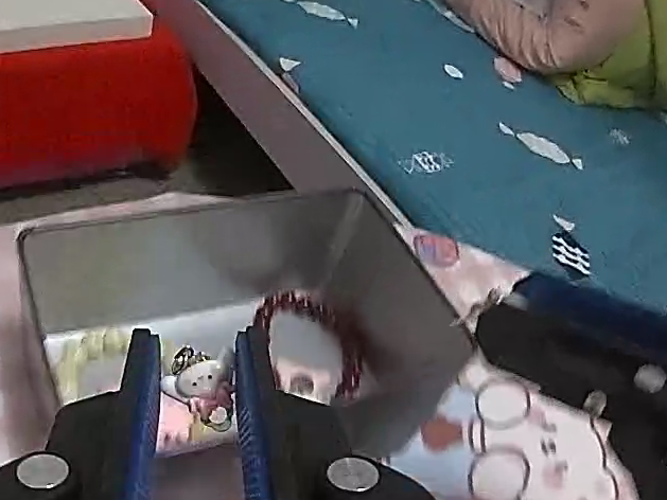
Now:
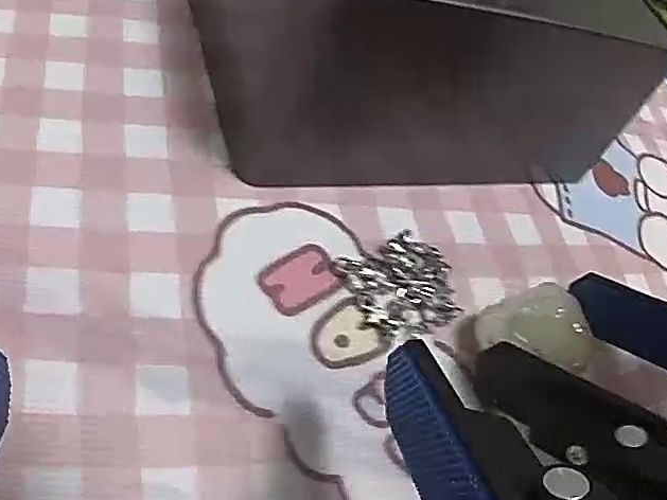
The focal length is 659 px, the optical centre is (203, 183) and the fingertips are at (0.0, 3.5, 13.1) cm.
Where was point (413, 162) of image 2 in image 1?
[229, 486]
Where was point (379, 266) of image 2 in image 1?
out of view
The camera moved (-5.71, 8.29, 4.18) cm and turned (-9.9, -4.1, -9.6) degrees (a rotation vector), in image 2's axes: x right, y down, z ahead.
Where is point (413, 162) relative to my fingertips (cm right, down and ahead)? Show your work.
In image 1: (229, 486)
Lens distortion: too large to triangulate
Depth: about 19.0 cm
Right of the camera: about 6.3 cm
Down from the camera: about -0.6 cm
Offset = (right, down, depth) - fingertips = (6.3, -0.6, 19.0) - (0.0, 3.5, 13.1) = (6.3, -4.1, 5.9) cm
If I closed now, would that point be between the fingertips? no
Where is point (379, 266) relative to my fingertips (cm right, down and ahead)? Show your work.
In image 1: out of view, so can't triangulate
Depth: about 17.6 cm
Right of the camera: about 4.9 cm
Down from the camera: about 2.3 cm
Offset = (right, down, depth) - fingertips = (4.9, 2.3, 17.6) - (0.0, 3.5, 13.1) = (4.9, -1.2, 4.5) cm
If I closed now, would that point be between the fingertips? no
